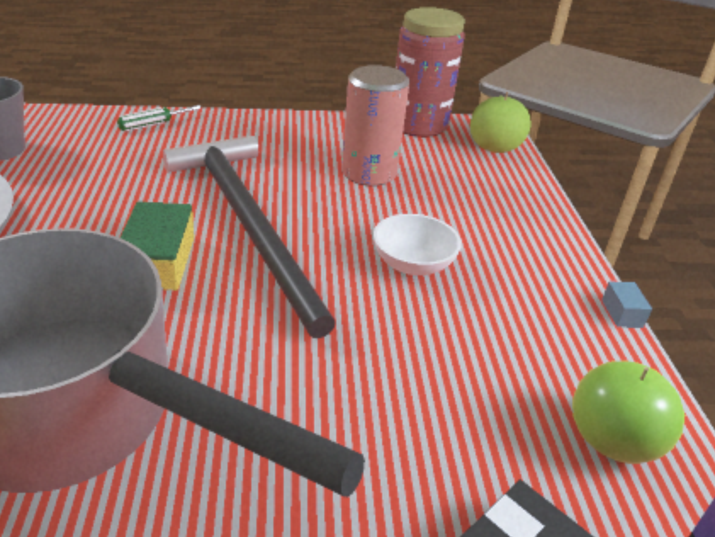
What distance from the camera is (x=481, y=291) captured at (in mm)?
636

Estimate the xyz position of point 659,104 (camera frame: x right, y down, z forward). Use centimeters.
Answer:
(67.3, -36.9, 155.6)

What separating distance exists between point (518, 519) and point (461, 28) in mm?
586

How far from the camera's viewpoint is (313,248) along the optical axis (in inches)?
26.23

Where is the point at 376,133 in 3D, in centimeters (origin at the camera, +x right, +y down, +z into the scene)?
(2.0, -14.7, 72.6)

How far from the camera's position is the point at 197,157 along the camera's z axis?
2.483 feet

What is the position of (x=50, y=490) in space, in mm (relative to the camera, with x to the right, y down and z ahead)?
(-202, 146, 430)

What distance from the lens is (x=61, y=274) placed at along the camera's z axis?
0.520 m

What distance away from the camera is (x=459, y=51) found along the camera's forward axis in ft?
2.699

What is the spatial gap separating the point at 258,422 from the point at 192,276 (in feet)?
0.970

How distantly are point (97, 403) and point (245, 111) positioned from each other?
1.910 ft

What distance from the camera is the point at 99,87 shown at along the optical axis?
2510 millimetres

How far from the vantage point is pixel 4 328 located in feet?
1.704

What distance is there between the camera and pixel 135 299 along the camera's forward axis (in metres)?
0.520

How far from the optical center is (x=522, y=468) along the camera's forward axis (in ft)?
1.593
